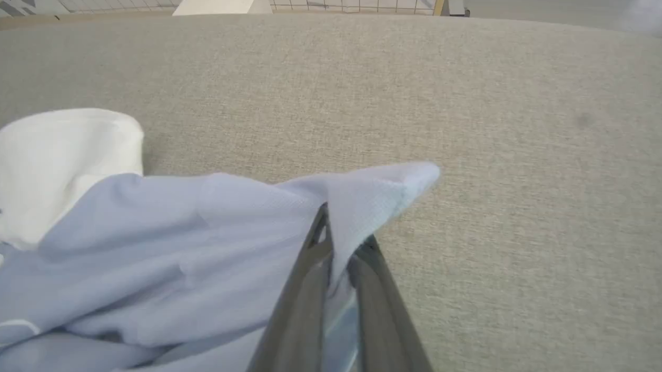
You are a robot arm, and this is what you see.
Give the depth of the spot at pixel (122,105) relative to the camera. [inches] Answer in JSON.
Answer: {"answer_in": 8.7}
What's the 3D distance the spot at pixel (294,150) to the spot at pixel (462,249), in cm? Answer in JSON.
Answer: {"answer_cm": 12.5}
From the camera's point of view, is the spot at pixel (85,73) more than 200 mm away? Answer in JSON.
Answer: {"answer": true}
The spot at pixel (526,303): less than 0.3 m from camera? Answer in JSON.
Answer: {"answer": true}
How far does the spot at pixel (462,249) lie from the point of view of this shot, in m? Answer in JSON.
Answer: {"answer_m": 0.149}
